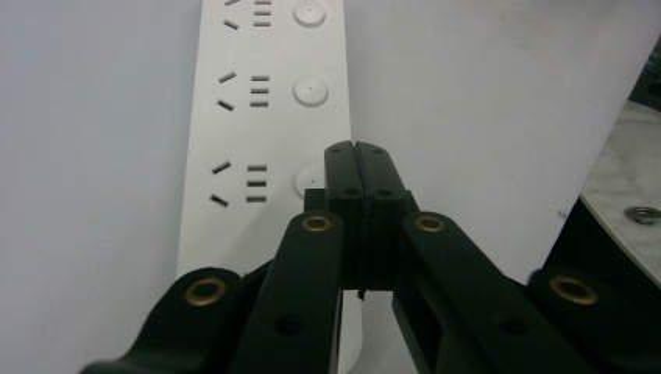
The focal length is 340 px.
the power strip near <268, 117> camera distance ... 145mm
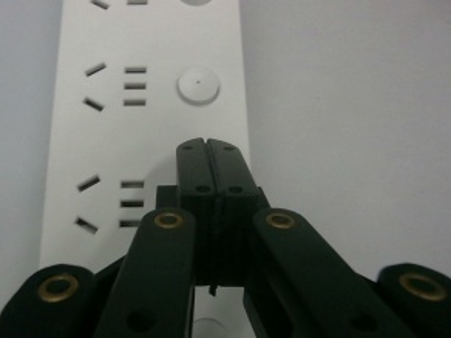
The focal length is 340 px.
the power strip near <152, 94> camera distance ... 119mm
